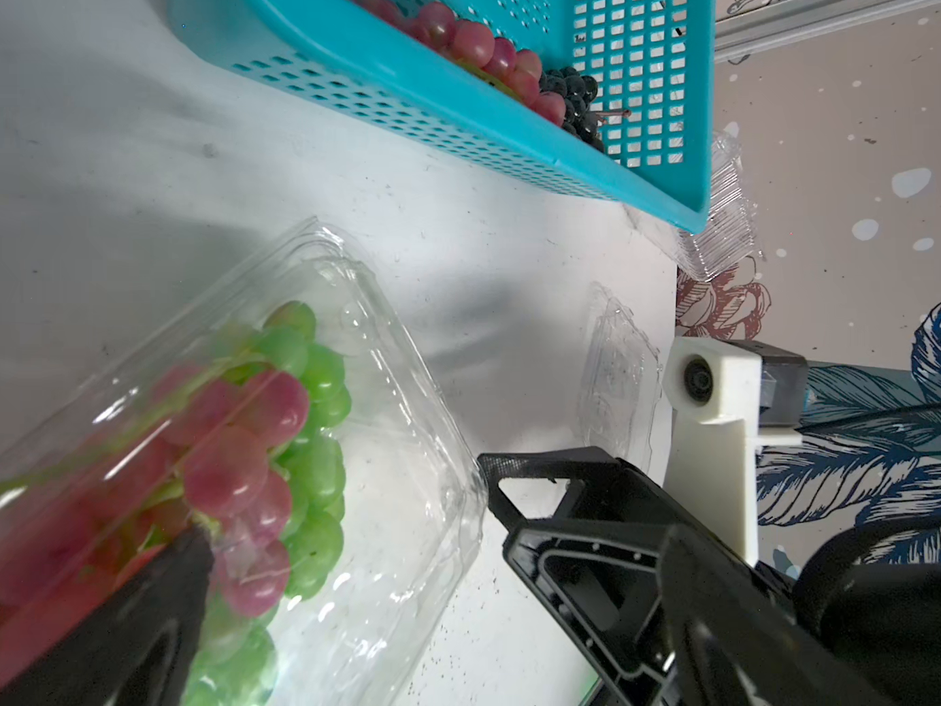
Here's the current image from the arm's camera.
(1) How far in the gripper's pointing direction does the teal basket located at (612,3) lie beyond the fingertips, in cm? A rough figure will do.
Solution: 34 centimetres
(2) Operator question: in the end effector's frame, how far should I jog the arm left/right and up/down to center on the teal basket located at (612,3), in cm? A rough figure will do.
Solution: right: 14 centimetres / up: 11 centimetres
